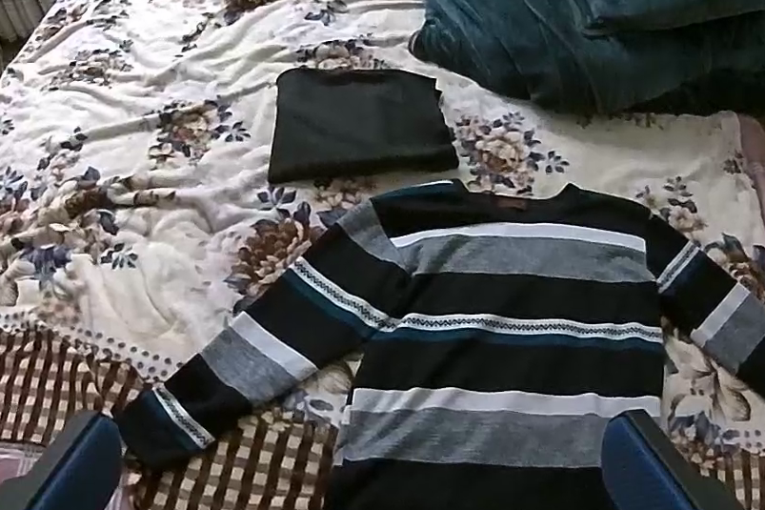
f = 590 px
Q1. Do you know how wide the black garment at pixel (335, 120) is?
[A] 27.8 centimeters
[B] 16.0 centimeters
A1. [A] 27.8 centimeters

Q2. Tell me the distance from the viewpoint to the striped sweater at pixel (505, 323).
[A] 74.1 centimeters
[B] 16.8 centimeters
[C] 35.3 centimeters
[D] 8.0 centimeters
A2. [A] 74.1 centimeters

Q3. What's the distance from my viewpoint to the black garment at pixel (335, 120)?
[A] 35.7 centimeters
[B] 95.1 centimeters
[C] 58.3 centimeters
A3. [B] 95.1 centimeters

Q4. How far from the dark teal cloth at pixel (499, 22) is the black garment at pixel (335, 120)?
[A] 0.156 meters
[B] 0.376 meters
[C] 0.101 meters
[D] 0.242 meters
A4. [B] 0.376 meters

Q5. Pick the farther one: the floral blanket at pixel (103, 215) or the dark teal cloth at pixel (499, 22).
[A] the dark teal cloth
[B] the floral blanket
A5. [A] the dark teal cloth

